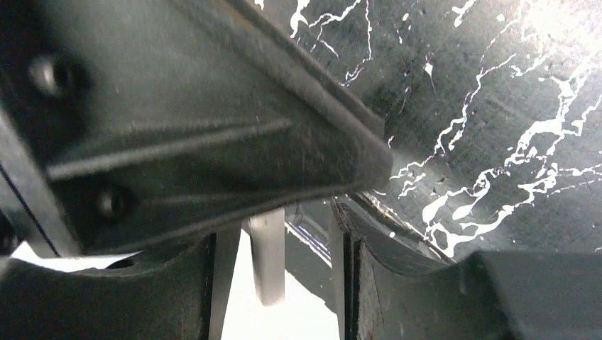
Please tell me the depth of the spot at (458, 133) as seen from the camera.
19.6 cm
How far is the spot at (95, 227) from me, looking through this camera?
6.8 cm
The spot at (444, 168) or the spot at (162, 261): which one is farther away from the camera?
The spot at (444, 168)
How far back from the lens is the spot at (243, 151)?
7.4 cm
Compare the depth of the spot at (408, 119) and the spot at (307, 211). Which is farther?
The spot at (307, 211)
